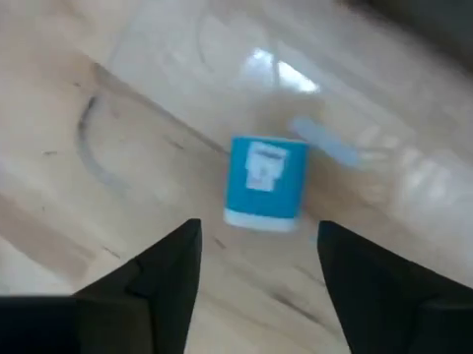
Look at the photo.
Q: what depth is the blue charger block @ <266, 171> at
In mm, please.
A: roughly 133 mm
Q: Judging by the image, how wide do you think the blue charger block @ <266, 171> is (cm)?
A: roughly 3.1 cm
